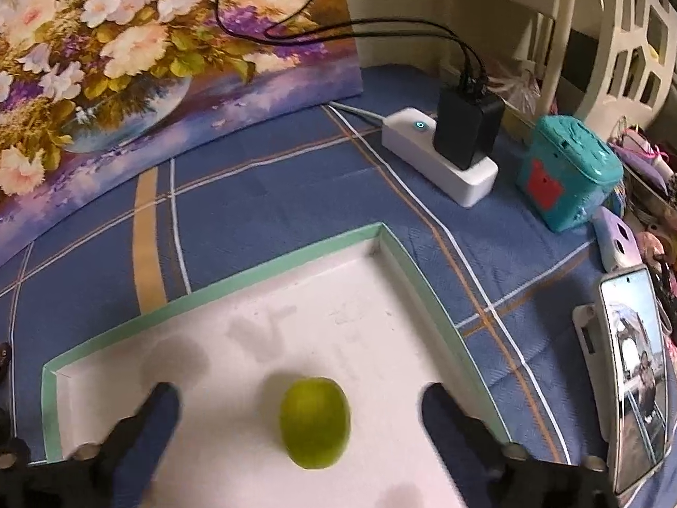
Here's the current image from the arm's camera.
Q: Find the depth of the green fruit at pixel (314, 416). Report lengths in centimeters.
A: About 15.1 cm from the camera.
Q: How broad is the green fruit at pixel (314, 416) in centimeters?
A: About 3.6 cm.
